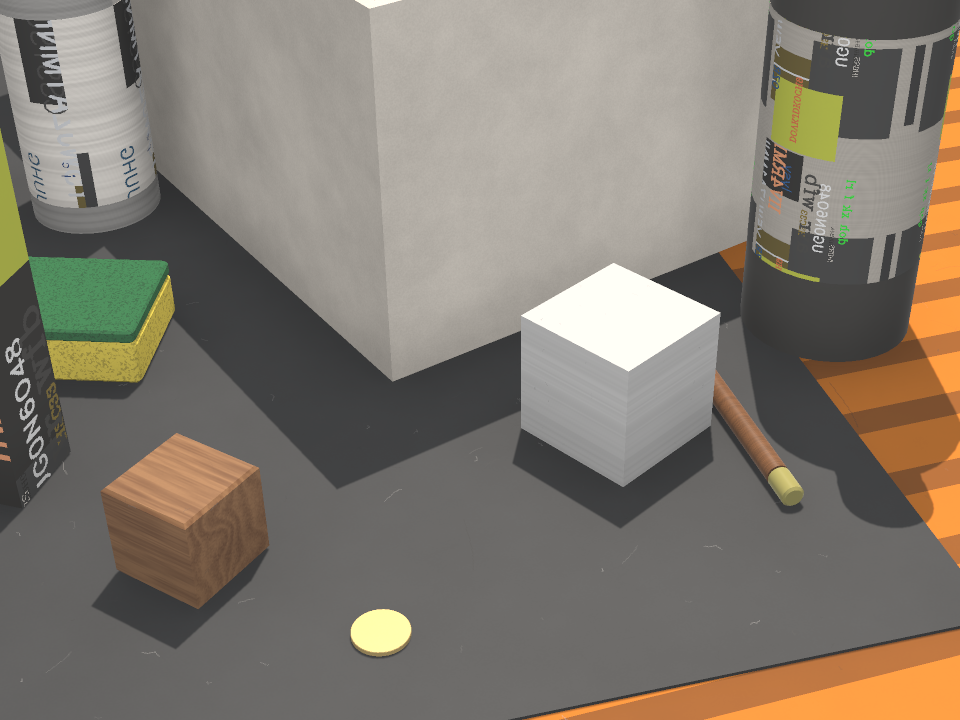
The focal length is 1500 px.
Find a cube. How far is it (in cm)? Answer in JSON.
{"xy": [618, 372], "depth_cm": 56.4}
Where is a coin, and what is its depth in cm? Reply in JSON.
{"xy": [381, 632], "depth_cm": 52.5}
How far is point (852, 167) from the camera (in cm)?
60.6
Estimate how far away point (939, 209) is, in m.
0.773
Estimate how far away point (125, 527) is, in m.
0.537
